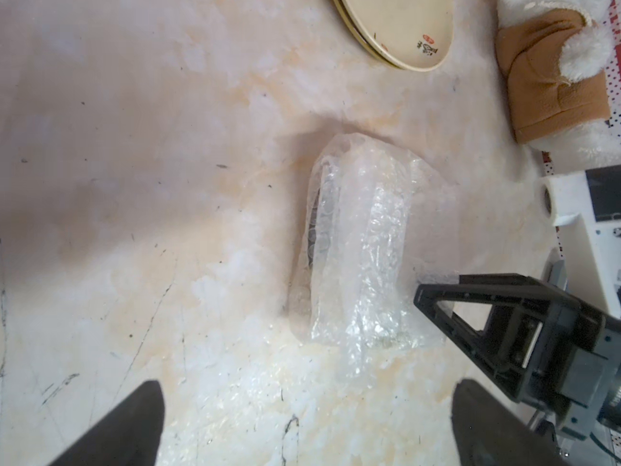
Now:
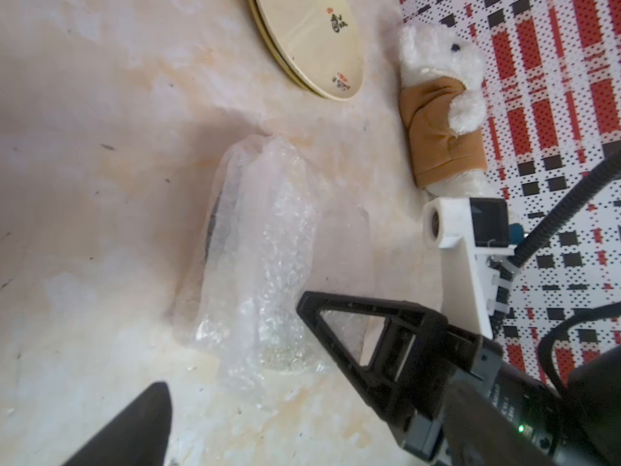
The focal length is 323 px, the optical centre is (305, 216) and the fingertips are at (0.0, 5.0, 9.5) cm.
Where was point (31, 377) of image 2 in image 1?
[192, 355]
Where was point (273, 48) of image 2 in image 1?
[353, 29]
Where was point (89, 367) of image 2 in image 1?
[228, 346]
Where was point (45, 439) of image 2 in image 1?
[207, 399]
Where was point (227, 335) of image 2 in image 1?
[337, 331]
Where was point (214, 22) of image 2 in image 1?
[296, 17]
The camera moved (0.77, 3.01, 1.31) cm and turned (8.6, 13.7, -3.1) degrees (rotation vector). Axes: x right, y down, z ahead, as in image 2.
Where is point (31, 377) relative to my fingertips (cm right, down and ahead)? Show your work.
Same point in image 1: (192, 355)
Lens distortion: small
Without the rotation = (192, 355) rotated by (-8.6, -13.7, 3.1) degrees = (69, 431)
Disparity in y = 431 − 377 = 54 px
Pixels from centre = 431 − 216 = 215 px
Depth = (focal length × move down − pixels from centre × move ahead) / disparity = (323 × 3.01 − 215 × 1.31) / 54 = (972.23 − 281.65) / 54 = 690.58 / 54 = 12.8 cm
Right of the camera ≈ -11.0 cm
Down from the camera ≈ 6.0 cm
From the fingertips = (right, down, depth) − fingertips = (-11.0, 6.0, 12.8) − (0.0, 5.0, 9.5) = (-11.0, 1.0, 3.3) cm
Between the fingers? no
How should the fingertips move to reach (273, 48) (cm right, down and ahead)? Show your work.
Same point in image 1: (353, 29)
Lens distortion: small
Without the rotation = (353, 29) rotated by (-8.6, -13.7, 3.1) degrees = (283, 91)
Disparity in y = 91 − 48 = 43 px
Pixels from centre = 91 − 216 = -125 px
Depth = (focal length × move down − pixels from centre × move ahead) / disparity = (323 × 3.01 − (-125) × 1.31) / 43 = (972.23 − (-163.75)) / 43 = 1135.98 / 43 = 26.4 cm
Right of the camera ≈ -2.7 cm
Down from the camera ≈ -12.9 cm
From the fingertips = (right, down, depth) − fingertips = (-2.7, -12.9, 26.4) − (0.0, 5.0, 9.5) = (-2.7, -17.9, 16.9) cm
Between the fingers? no
